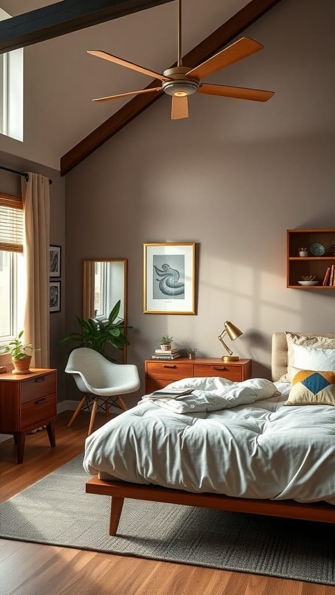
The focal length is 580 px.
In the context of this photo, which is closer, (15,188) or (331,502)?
(331,502)

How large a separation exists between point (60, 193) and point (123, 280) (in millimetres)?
1180

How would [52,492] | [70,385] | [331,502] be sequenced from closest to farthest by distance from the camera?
1. [331,502]
2. [52,492]
3. [70,385]

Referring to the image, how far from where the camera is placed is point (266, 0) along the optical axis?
213 inches

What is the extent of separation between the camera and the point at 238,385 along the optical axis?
13.9ft

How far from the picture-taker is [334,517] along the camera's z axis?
2.87 meters

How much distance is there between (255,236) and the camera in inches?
225

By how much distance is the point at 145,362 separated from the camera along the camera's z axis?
18.7 ft

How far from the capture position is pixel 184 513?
3.57 m

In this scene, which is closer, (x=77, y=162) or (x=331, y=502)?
(x=331, y=502)

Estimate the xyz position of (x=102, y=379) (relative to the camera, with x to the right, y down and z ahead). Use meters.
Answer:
(-0.64, 0.80, 5.74)

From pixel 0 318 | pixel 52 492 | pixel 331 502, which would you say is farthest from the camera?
pixel 0 318

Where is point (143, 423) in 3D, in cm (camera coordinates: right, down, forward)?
(-14, 71, 329)

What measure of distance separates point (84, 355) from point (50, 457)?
1.25m

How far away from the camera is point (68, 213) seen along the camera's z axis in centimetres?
643

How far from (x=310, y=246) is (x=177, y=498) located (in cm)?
310

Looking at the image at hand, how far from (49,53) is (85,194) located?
5.63ft

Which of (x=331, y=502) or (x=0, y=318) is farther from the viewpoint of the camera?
(x=0, y=318)

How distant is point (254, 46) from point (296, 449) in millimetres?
2124

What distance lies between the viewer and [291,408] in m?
3.88

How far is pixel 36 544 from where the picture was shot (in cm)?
319

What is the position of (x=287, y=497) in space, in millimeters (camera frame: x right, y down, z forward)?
(603, 1008, 2939)

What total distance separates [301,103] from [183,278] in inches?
80.0
